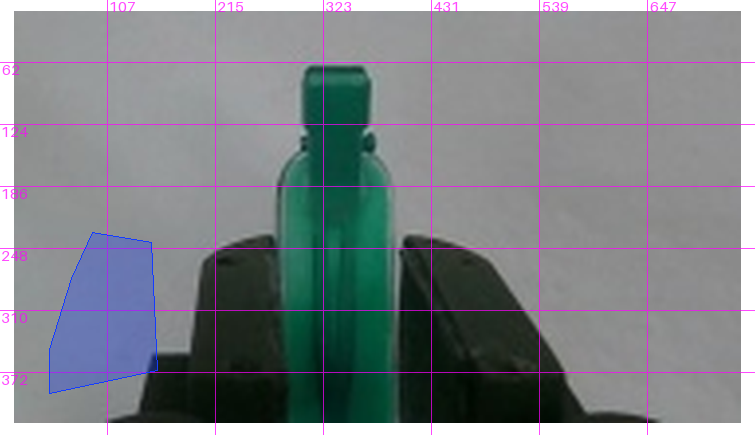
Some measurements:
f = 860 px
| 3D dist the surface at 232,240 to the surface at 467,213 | 4.2 cm |
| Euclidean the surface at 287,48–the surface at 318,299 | 7.4 cm |
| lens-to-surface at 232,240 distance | 15.2 cm |
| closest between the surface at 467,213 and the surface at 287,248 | the surface at 287,248 |
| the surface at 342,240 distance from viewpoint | 9.4 cm |
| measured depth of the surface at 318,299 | 9.3 cm |
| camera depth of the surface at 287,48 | 15.5 cm |
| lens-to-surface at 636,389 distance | 14.5 cm |
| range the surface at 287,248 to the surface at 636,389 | 7.6 cm |
